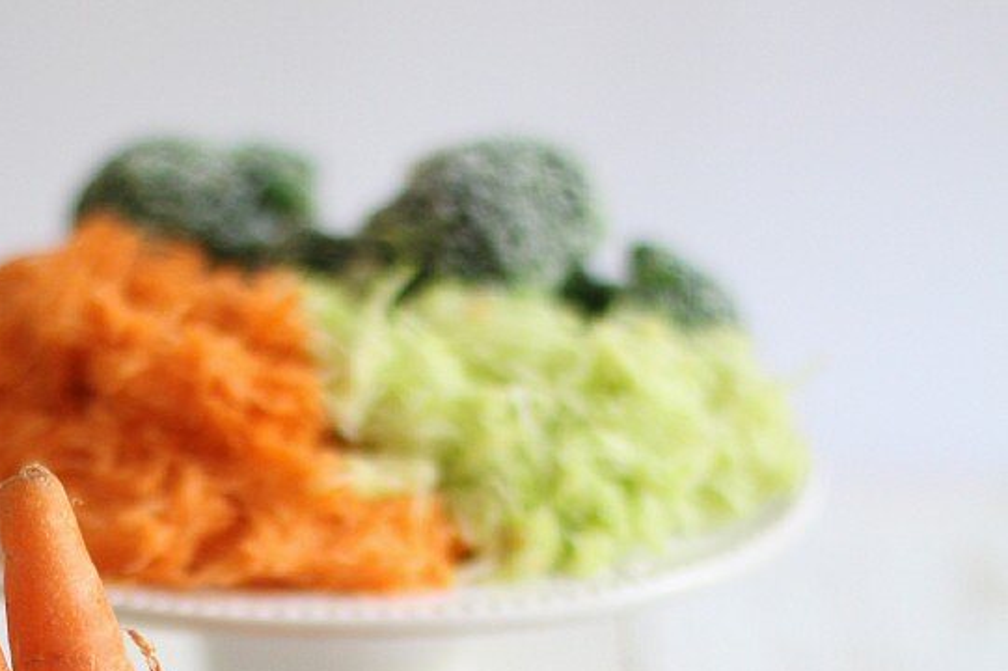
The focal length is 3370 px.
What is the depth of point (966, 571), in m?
1.232
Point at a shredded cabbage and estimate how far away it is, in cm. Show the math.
Location: (554, 422)
Edge pixels: (323, 368), (803, 474)
Size in the image = √((803 − 323)² + (474 − 368)²) = 492 px
Actual size ≈ 13.0 cm
Depth = focal length × actual size ÷ size in the image = 3370 × 13.0 ÷ 492 = 89.0 cm
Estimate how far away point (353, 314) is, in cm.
92.0
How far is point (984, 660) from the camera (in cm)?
113.8
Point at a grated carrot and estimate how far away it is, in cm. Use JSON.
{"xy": [170, 422], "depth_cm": 88.2}
